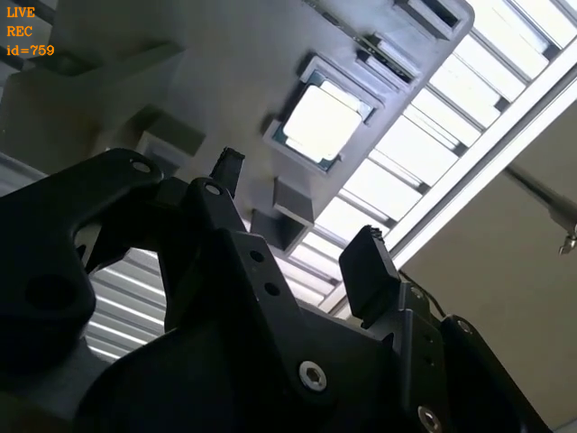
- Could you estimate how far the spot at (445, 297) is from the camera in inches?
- Around 57.3 inches.
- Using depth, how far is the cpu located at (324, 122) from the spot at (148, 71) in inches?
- Around 4.4 inches.
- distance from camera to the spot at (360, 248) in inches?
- Around 5.8 inches.
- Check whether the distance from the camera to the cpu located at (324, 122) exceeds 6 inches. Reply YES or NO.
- YES.
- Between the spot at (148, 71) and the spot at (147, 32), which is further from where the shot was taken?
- The spot at (147, 32).
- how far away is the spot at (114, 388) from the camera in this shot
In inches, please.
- Around 2.1 inches.
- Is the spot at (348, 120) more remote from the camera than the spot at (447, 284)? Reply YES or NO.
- NO.
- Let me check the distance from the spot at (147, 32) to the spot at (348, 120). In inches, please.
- Around 5.4 inches.
